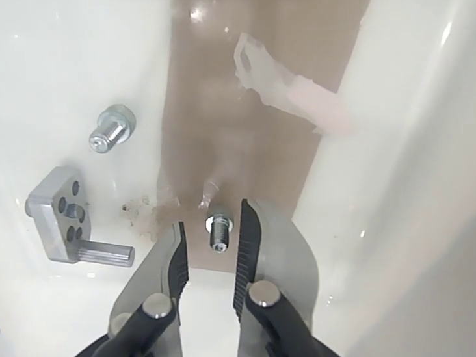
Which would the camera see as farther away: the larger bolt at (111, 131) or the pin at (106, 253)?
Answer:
It's the pin.
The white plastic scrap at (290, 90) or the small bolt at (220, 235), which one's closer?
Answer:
The white plastic scrap sits closer.
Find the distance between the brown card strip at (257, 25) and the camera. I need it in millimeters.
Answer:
Somewhere near 95 mm.
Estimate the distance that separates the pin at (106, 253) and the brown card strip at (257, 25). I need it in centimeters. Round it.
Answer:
approx 11 cm
